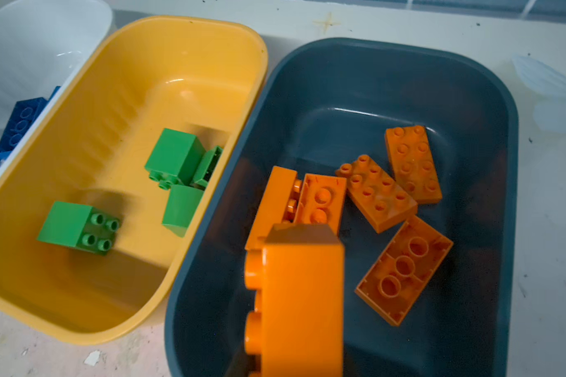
- Coming at the green brick at <80, 227> from the same side as the orange brick at <392, 285>: is that the right or left in the camera image?
A: left
B: right
- B
- After swapping the green brick at <80, 227> with the orange brick at <392, 285>, is the green brick at <80, 227> on the left or right side of the orange brick at <392, 285>, as seen by the camera?
A: right
B: left
- A
- If the photo were read like a map with north at the top, which of the orange brick at <392, 285> or the green brick at <80, 227> would be further south?
A: the green brick
B: the orange brick
- B
- If the photo were a map with north at the top, would the green brick at <80, 227> be south of the orange brick at <392, 285>?
A: yes
B: no
- B
